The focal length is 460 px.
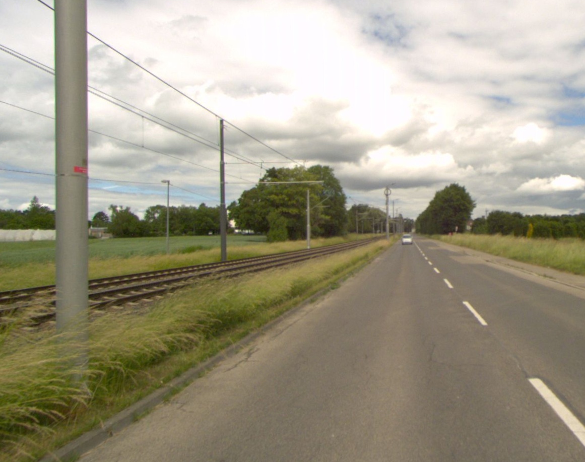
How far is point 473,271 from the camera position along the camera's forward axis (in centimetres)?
1949

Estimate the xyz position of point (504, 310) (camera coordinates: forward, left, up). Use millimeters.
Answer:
(9323, -4693, -1759)

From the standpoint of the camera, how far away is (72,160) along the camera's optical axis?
448 cm

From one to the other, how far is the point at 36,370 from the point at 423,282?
13.4m

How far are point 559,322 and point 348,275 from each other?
39.3 feet

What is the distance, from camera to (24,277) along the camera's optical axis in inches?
885

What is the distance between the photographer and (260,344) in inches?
308

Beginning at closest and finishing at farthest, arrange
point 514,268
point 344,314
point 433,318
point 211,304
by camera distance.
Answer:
point 211,304 < point 433,318 < point 344,314 < point 514,268

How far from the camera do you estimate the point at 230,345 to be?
7435mm

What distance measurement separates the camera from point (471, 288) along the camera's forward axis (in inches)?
525

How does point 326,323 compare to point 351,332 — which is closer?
point 351,332

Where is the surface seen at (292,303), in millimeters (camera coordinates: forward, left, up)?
(11915, -131, -1834)

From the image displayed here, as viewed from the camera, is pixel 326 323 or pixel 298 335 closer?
pixel 298 335

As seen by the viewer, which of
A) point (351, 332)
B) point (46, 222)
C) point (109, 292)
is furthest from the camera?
point (109, 292)

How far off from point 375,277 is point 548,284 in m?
7.13

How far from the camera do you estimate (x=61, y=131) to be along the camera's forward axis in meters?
4.42

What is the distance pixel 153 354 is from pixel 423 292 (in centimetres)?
945

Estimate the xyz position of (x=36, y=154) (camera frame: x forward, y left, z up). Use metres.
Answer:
(4.27, 1.92, 0.59)

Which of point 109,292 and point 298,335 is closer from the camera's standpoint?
point 298,335

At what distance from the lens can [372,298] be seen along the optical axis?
12765 mm

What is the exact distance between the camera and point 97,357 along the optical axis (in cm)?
471

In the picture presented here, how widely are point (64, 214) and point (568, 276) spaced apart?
54.6 ft

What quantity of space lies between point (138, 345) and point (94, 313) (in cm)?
767
